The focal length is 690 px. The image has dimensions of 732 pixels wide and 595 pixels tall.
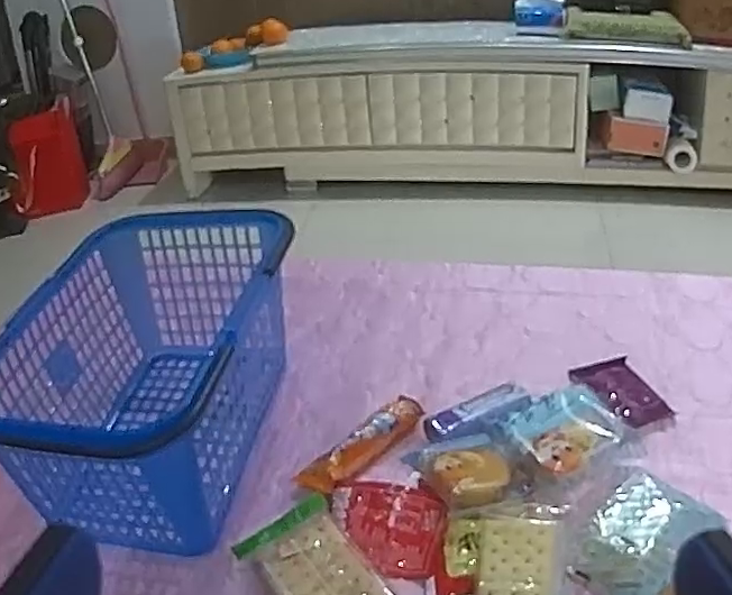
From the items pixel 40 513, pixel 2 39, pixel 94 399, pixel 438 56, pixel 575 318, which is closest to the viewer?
pixel 40 513

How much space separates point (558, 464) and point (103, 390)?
0.354m

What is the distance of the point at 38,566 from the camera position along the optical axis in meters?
0.088

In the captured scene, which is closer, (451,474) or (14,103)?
(451,474)

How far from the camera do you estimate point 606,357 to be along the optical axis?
540 millimetres

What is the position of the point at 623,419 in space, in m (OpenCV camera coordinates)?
(0.186, 0.087, 0.466)

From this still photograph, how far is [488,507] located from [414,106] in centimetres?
145.6

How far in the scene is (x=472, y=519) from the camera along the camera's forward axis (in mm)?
401

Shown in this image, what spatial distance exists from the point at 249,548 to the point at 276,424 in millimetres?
127

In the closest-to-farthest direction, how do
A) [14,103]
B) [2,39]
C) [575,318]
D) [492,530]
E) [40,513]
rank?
[492,530] → [40,513] → [575,318] → [14,103] → [2,39]

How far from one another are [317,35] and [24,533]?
1668 millimetres

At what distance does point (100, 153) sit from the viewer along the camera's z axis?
216.7 cm

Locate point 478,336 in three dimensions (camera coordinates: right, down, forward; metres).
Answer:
(0.096, 0.033, 0.582)

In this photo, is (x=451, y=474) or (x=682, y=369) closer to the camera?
(x=451, y=474)

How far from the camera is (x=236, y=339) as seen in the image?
0.398m

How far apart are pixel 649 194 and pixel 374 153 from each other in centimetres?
74.7

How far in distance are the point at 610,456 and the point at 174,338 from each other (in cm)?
37.8

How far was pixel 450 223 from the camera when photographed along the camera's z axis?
65.62 inches

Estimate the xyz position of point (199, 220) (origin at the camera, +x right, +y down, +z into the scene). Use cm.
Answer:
(-13.3, -6.2, 53.7)

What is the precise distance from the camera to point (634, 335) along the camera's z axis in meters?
0.560

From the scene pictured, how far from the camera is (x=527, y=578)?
34.1 centimetres

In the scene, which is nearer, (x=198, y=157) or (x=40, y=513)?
(x=40, y=513)

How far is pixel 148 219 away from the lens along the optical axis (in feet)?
1.786
